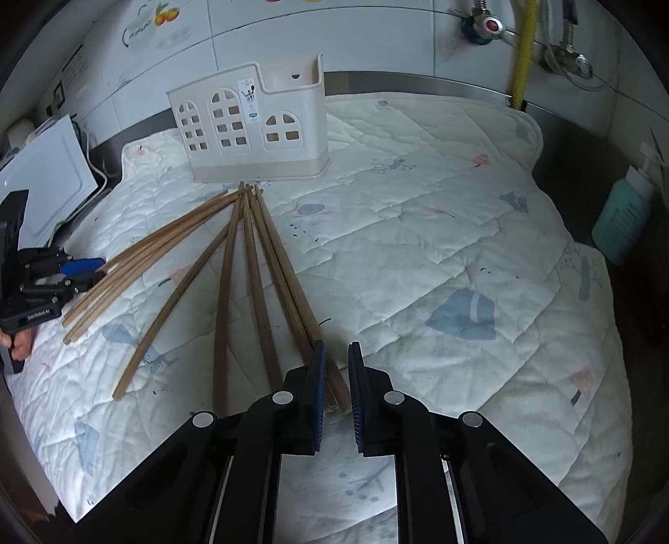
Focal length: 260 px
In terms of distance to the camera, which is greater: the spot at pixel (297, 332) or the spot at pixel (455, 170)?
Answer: spot at pixel (455, 170)
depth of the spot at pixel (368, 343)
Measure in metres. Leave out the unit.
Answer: 0.137
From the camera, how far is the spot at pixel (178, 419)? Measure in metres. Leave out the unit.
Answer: 0.110
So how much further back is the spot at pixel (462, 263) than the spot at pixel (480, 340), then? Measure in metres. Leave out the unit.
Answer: 0.041
